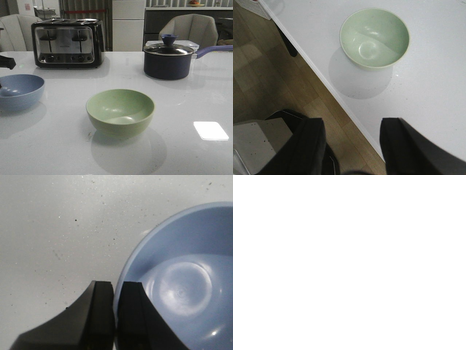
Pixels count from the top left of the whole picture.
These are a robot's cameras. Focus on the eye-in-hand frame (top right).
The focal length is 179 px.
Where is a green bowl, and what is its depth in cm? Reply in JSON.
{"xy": [375, 38], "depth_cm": 39.2}
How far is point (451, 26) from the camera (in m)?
0.431
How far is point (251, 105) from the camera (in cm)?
116.5
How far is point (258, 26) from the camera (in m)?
1.377
